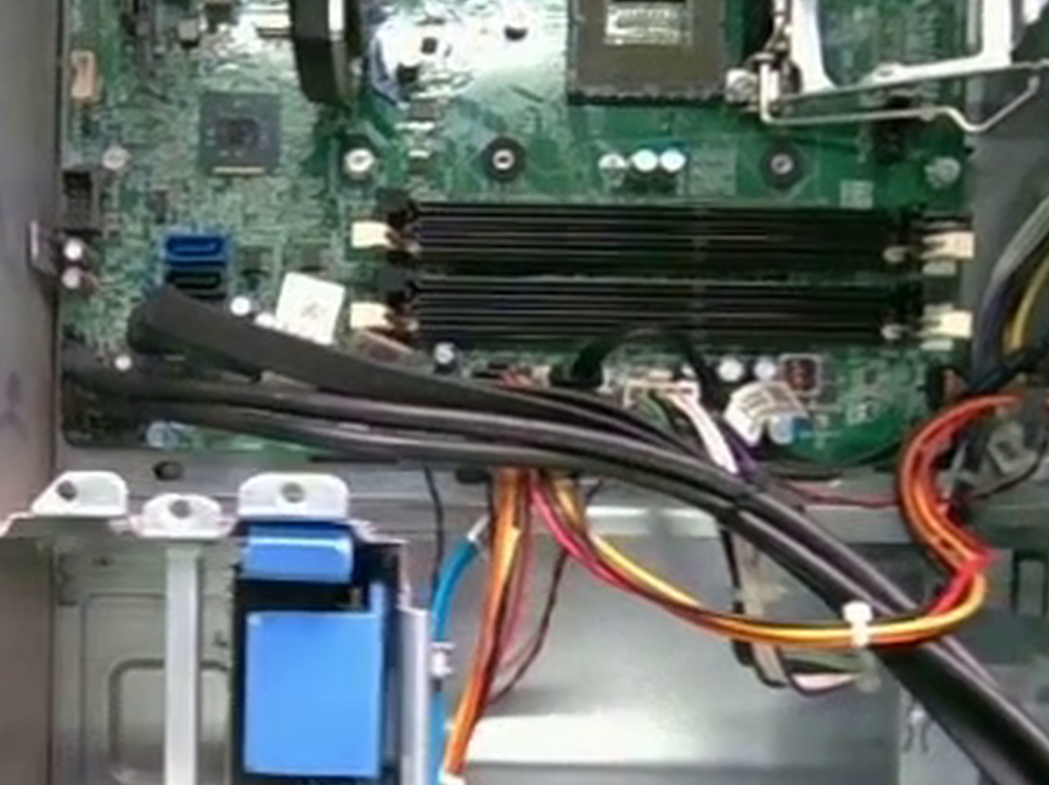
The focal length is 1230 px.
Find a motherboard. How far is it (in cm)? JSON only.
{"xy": [408, 100], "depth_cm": 33.5}
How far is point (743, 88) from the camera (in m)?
0.332
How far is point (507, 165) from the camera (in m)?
0.334
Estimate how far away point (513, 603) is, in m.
0.285
